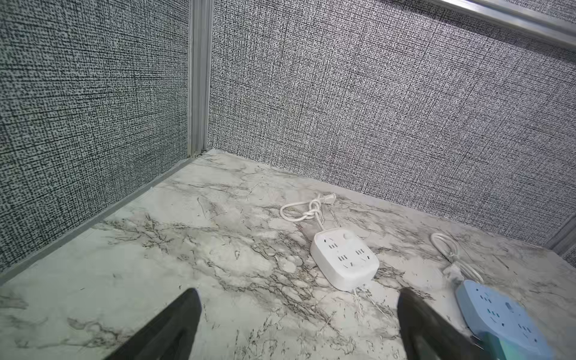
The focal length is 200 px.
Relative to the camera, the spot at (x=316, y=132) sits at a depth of 0.614 m.
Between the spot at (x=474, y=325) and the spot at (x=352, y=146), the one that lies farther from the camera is the spot at (x=352, y=146).
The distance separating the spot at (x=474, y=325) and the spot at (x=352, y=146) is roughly 0.453 m.
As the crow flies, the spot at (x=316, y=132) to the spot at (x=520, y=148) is 0.582 m.
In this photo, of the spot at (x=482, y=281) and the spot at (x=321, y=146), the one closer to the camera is the spot at (x=482, y=281).
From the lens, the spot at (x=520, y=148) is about 0.575 m away.
